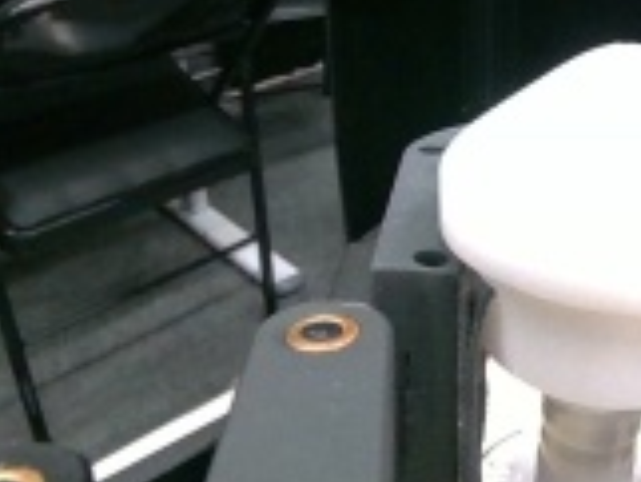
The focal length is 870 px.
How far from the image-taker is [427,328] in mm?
85

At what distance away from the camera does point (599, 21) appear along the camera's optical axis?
138.5cm

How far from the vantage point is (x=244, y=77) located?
56.97 inches

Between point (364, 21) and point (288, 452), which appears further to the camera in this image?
point (364, 21)

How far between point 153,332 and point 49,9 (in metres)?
0.797

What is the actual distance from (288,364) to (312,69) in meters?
2.551

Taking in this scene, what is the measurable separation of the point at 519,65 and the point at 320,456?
1521 mm

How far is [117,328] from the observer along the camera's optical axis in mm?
1713

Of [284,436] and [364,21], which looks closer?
[284,436]

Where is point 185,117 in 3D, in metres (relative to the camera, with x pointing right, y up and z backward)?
(-0.207, 0.201, -1.445)

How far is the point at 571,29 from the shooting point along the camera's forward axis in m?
1.442

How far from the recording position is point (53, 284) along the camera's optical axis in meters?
1.846

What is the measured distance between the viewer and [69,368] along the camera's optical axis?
1.635 metres

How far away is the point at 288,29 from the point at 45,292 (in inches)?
40.27

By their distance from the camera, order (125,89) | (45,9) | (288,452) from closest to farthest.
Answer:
(288,452), (45,9), (125,89)

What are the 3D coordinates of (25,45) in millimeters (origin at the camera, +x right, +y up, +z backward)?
(-334, 231, -1081)

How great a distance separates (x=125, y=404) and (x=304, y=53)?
1279 mm

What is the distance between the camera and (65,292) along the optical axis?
1.817 m

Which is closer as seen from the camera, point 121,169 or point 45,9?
point 45,9

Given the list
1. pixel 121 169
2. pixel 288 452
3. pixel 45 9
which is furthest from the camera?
pixel 121 169

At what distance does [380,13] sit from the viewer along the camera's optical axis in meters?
1.499

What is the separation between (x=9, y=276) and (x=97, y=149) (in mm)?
607

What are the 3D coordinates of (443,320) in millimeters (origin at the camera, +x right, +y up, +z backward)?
(12, -8, -85)
